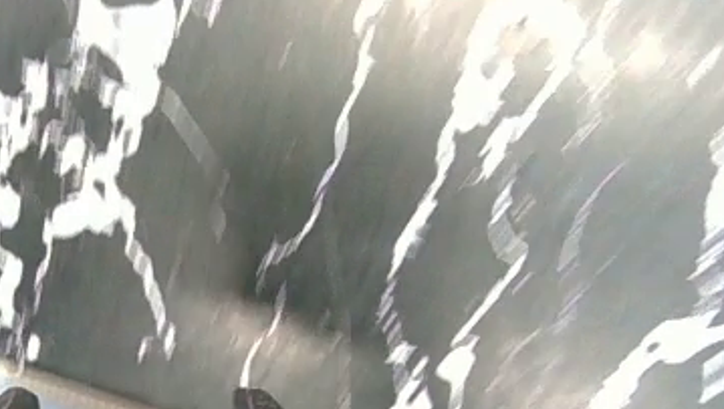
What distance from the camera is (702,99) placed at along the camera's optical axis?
23.5 centimetres

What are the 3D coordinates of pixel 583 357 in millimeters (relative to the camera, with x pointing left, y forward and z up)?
(-57, 244, -41)

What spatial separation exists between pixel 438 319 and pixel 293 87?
7.3cm

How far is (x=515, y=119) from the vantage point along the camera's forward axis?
9.34 inches

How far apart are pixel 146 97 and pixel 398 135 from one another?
0.226ft

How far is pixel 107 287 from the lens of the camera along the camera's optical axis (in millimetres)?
246

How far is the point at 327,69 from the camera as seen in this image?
237 mm

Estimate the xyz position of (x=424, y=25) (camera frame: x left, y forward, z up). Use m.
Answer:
(-0.014, 0.235, 0.045)

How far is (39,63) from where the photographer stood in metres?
0.239

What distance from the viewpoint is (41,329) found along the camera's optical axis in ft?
0.813

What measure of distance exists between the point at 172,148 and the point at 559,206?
0.103m

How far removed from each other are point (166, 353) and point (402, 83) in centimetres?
9.9

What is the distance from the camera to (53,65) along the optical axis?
0.239 metres

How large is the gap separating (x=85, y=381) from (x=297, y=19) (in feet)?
0.394

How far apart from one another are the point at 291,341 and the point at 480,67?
0.087 meters

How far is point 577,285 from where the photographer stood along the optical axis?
241 millimetres

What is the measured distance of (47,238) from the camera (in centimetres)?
24.5

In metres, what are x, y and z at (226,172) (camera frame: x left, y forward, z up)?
(0.037, 0.241, 0.009)
